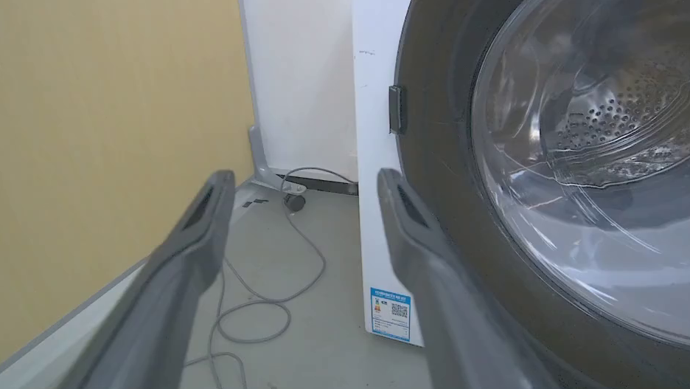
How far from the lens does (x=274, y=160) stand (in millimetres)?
1274

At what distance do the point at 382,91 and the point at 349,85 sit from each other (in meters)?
0.612

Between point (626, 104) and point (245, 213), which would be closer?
point (626, 104)

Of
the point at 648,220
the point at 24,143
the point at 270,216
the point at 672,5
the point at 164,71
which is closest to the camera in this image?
the point at 672,5

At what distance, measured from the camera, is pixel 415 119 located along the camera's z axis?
17.45 inches

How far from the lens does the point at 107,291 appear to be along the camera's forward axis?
78.7 centimetres

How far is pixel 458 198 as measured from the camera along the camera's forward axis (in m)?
0.481

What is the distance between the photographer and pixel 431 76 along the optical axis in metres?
0.414

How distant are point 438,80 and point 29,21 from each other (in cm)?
66.2

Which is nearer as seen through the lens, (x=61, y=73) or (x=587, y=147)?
(x=587, y=147)

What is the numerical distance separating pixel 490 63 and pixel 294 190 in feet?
2.827

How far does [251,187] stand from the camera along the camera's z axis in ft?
4.113

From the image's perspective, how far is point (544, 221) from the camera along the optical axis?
49.7 cm

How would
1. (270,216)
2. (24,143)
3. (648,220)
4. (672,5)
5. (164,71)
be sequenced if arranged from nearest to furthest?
(672,5) < (648,220) < (24,143) < (164,71) < (270,216)

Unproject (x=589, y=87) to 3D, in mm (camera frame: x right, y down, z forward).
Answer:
(286, -125, 429)

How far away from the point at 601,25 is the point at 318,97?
2.655 feet

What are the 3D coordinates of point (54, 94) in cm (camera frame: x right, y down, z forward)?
(-52.6, -17.9, 58.5)

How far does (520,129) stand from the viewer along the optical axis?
471 millimetres

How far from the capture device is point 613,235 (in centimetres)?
47.7

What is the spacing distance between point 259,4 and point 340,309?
869 millimetres

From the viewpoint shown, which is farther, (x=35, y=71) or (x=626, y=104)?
(x=35, y=71)

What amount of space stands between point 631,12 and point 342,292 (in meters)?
0.704

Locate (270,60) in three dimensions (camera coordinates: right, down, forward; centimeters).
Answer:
(-23.7, -42.2, 108.6)
